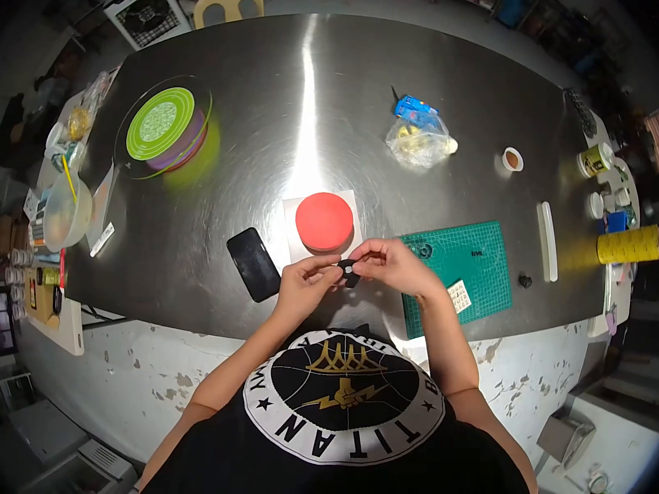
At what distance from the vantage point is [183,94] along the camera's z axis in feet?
1.480

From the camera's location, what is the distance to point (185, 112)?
0.452 m

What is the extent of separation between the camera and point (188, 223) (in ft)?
1.713

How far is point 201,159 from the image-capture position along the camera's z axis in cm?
54.9

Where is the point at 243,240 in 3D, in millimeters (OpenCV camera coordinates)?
(-184, -14, 521)

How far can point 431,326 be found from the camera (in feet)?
1.074

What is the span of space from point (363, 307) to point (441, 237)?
23.6 centimetres

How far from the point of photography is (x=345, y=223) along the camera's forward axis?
0.476 metres

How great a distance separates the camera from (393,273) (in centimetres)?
32.4

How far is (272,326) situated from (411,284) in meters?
0.193

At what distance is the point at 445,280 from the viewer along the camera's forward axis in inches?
20.55

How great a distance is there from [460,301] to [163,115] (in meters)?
0.827

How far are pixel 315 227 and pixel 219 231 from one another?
0.220 m

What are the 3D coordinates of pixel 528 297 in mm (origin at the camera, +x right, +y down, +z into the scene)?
(540, 131, 514)

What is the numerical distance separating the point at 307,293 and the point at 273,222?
0.804 ft

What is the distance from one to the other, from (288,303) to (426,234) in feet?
1.153

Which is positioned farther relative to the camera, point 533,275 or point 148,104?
point 533,275

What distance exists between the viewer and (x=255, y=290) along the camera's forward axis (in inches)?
19.61

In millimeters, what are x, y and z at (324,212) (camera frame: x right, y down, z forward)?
(-8, -65, 470)
